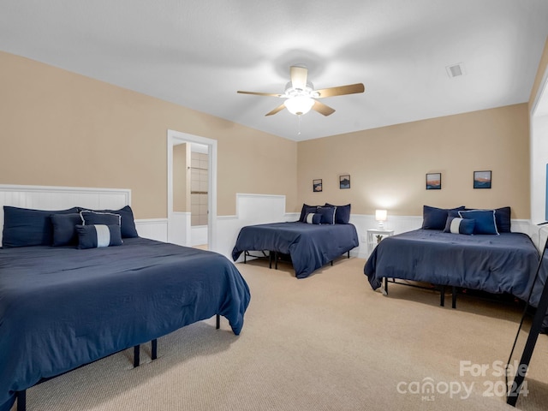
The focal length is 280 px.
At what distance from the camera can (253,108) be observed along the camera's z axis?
437 cm

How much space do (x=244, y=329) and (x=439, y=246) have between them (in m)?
2.15

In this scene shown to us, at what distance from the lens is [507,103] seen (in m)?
4.05

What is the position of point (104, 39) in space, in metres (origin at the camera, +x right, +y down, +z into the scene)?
(-1.56, -1.52, 2.57)

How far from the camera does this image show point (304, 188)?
6.50m

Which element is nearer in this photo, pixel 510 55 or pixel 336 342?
pixel 336 342

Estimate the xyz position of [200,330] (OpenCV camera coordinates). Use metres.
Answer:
(-0.63, 1.07, 2.39)

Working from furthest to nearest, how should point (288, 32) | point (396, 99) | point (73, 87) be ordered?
point (396, 99) → point (73, 87) → point (288, 32)

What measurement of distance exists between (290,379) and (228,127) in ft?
13.7

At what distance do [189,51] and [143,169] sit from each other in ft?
5.82

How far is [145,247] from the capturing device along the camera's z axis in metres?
2.61

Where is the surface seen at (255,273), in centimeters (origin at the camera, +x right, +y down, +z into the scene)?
(-28, 104, 429)

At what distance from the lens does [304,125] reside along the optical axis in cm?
533

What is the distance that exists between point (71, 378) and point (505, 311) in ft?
12.3

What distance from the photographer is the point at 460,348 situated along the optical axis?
6.88 feet

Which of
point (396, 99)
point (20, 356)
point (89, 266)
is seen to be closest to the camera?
point (20, 356)

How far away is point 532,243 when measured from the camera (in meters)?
3.09

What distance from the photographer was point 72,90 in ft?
10.5

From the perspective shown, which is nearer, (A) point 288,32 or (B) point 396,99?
(A) point 288,32

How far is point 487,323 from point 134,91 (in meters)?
4.72

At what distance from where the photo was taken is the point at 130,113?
12.1 ft

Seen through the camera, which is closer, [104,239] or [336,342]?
[336,342]

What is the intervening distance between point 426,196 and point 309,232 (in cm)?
228
